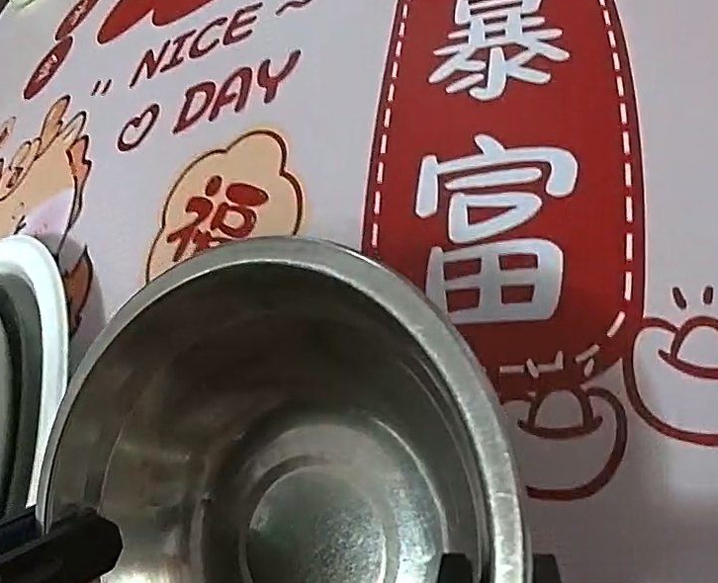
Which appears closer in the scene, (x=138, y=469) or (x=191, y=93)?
(x=138, y=469)

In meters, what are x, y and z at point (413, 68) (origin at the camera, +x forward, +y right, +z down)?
(0.239, 0.019, -0.093)

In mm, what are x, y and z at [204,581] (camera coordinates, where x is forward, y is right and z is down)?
(174, -54, 89)

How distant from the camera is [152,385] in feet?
0.577

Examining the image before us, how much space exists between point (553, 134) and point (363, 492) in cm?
13.3

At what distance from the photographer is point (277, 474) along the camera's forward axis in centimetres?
18.0

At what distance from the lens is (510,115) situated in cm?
20.8

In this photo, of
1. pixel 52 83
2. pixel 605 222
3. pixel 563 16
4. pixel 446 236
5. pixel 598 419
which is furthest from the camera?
pixel 52 83

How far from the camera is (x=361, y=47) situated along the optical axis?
25.9 cm

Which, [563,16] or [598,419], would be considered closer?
[598,419]

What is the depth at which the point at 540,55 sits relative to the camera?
0.704 ft

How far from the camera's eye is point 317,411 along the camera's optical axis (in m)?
0.177

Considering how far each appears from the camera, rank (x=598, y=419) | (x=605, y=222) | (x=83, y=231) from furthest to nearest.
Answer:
(x=83, y=231) → (x=605, y=222) → (x=598, y=419)

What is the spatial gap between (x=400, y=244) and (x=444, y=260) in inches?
0.71

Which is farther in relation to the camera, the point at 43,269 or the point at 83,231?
the point at 83,231

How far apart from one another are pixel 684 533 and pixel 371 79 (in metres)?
0.207

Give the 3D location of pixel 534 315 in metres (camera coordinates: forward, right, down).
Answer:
(0.173, 0.052, 0.007)

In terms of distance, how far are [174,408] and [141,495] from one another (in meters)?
0.030

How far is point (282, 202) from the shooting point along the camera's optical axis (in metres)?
0.238

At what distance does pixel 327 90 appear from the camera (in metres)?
0.255

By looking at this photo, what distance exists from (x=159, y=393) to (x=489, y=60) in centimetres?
16.9

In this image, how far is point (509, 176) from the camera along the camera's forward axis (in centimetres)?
19.7

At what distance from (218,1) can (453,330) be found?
1.031 ft
